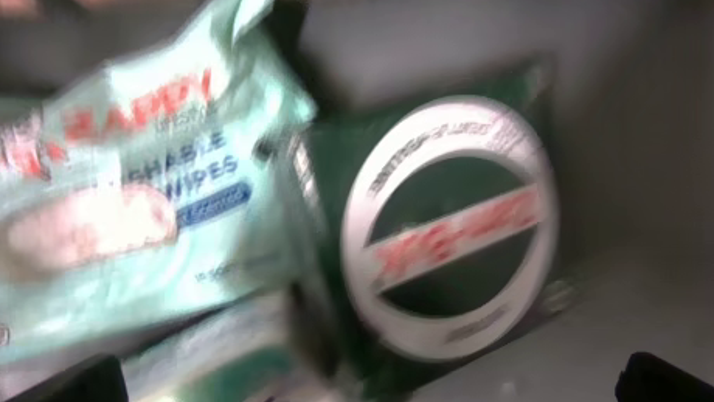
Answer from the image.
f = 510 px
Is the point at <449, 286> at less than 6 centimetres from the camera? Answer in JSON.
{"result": false}
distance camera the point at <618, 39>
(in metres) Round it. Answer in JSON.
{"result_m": 0.14}
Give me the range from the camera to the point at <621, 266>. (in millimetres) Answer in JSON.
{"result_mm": 154}
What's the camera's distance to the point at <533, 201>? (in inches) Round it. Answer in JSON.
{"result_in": 5}
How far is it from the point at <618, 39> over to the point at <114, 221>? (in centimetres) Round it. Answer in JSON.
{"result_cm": 14}
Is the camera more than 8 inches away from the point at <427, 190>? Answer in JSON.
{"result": false}
